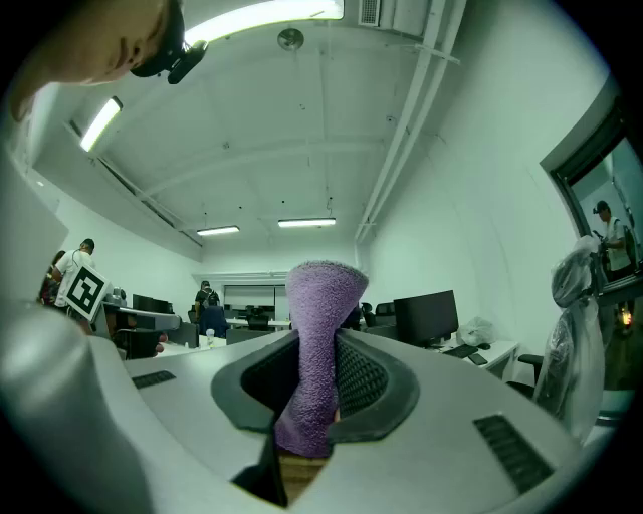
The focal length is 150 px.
Question: Which is nearer to us in this shot, the surface at (361, 162) or the surface at (401, 130)?
Answer: the surface at (401, 130)

Question: In this picture, how far from the camera is the surface at (213, 258), in feet?
Answer: 14.7 ft

Question: Estimate the distance between the camera and the surface at (257, 203). (in feet)
Answer: 10.7 ft

Question: Give me the depth of the surface at (267, 269). (in feet)
Answer: 14.2 ft

Question: How much further from the camera does the surface at (232, 276) appear to be than the surface at (265, 126), in feet?
Answer: 7.4 ft

